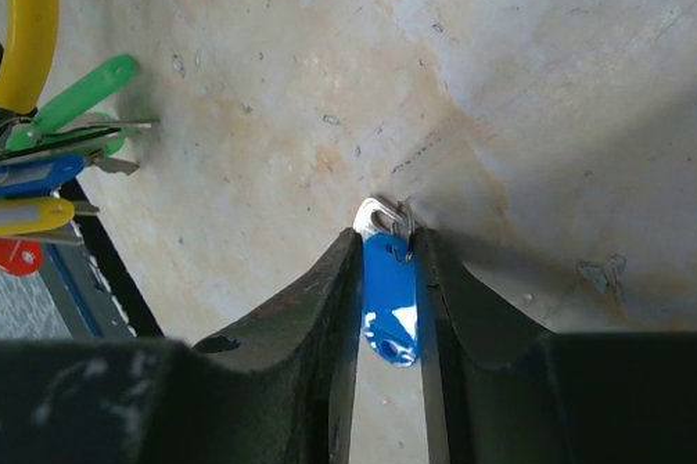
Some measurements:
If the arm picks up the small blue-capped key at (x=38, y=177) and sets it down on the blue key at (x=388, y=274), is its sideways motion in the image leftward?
no
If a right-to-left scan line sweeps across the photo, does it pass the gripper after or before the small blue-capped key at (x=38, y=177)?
before
